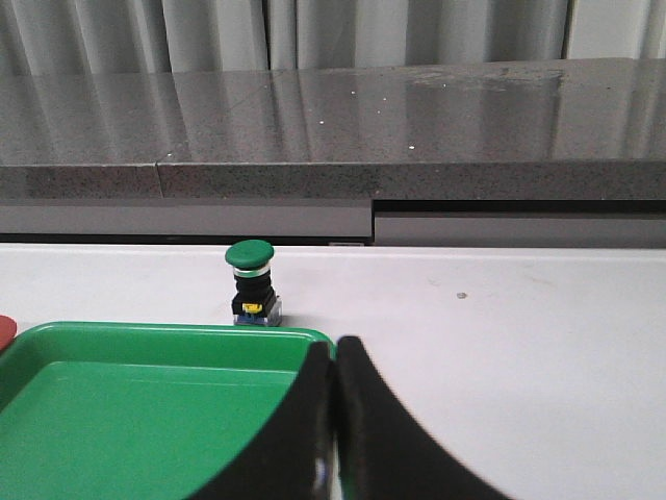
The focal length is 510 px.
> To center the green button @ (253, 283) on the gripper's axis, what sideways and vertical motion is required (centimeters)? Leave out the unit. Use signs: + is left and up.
6.4, -10.2
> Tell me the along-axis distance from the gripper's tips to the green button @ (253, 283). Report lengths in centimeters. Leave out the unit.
26.2
